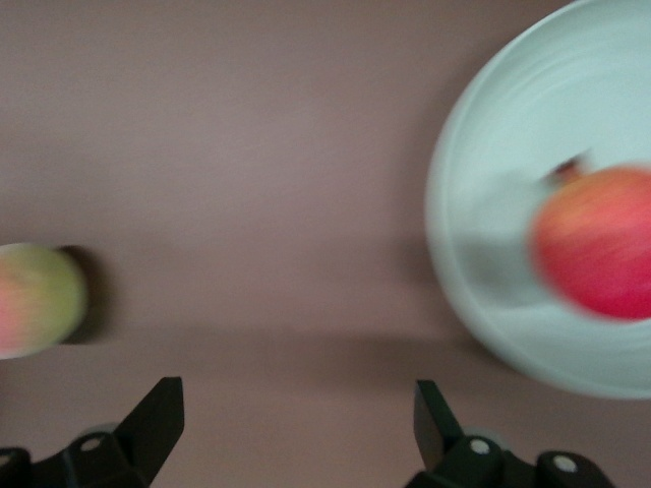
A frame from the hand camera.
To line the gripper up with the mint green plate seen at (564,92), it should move 15.5 cm to the right and 14.3 cm up.
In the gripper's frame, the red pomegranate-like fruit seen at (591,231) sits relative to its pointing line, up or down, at 6.7 cm up.
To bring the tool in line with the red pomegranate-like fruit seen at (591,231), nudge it right.
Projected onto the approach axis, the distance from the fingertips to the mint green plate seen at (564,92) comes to 8.8 cm.
